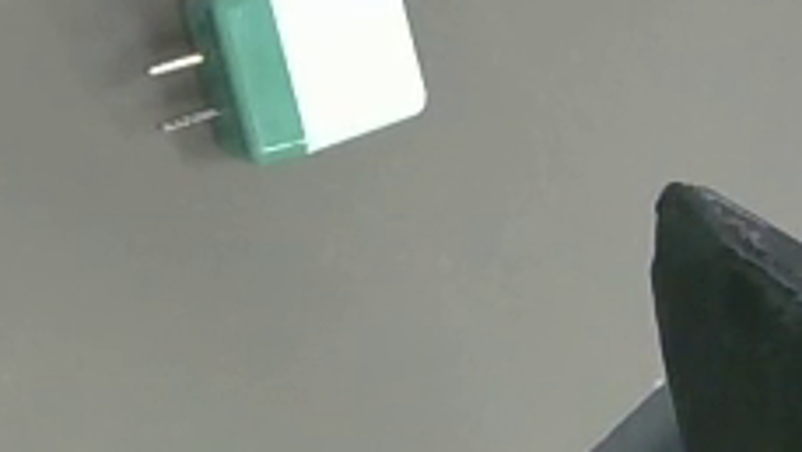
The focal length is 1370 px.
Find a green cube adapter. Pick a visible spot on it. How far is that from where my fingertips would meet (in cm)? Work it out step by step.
Where the fingertips would meet: at (271, 224), depth ~ 14.9 cm
Green cube adapter: at (302, 54), depth ~ 30.5 cm
Forward = object depth - fingertip depth = 30.5 - 14.9 = 15.6 cm
Right of the fingertips ~ 0.8 cm
Down from the fingertips ~ -1.8 cm
Total distance = sqrt(forward**2 + right**2 + down**2) = sqrt(15.6**2 + 0.8**2 + (-1.8)**2) = 15.7 cm
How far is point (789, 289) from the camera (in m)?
0.111
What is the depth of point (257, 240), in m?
0.329
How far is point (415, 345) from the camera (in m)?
0.342
